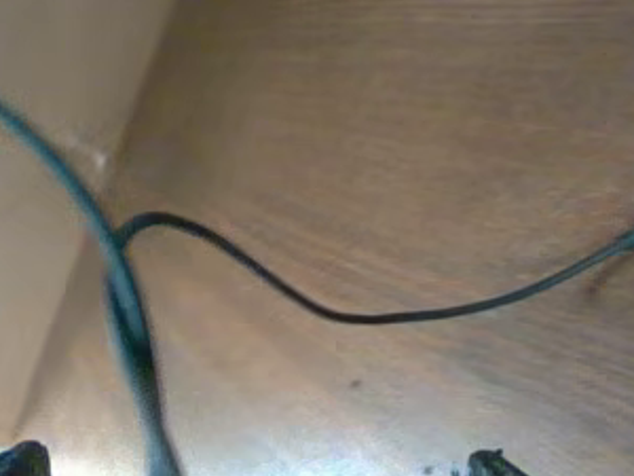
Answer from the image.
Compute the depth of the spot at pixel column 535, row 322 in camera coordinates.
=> It's about 29.9 centimetres away.
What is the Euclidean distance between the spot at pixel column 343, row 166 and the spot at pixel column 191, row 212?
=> 21.5 centimetres or so.
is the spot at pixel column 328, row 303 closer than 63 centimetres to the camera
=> Yes
